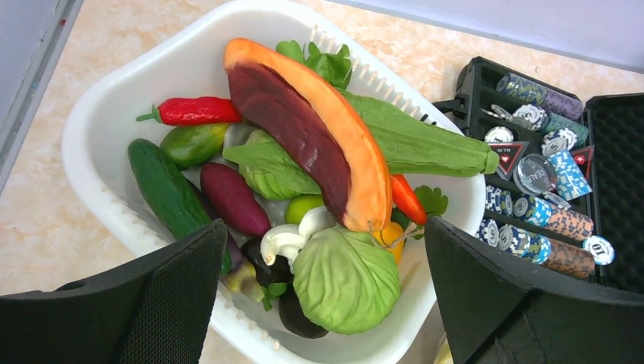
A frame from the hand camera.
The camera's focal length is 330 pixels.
Query: When the red toy pepper at column 180, row 111 is spotted after the green cabbage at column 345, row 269 during a straight side-to-side glance across the photo, toward which side, right or left, is the glance moving?
Result: left
Query: From the camera's view, does putting your hand on the right side of the red toy pepper at column 180, row 111 and pushing move the red toy pepper at column 180, row 111 toward the long carrot?
Result: no
Query: Pushing the white plastic basket at column 178, row 70 rightward: does that bring it nearer the image centre?
Result: yes
